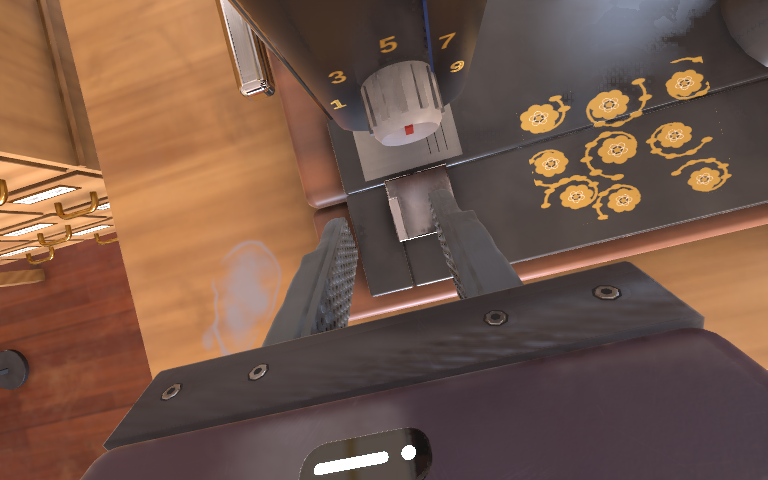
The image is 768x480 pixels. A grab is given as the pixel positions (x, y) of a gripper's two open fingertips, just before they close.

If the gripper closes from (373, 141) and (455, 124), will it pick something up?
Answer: No

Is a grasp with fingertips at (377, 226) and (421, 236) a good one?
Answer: Yes

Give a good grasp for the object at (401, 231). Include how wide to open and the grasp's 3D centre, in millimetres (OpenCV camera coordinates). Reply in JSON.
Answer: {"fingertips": [[376, 226], [422, 214]], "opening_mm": 29, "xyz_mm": [9, -12, 206]}

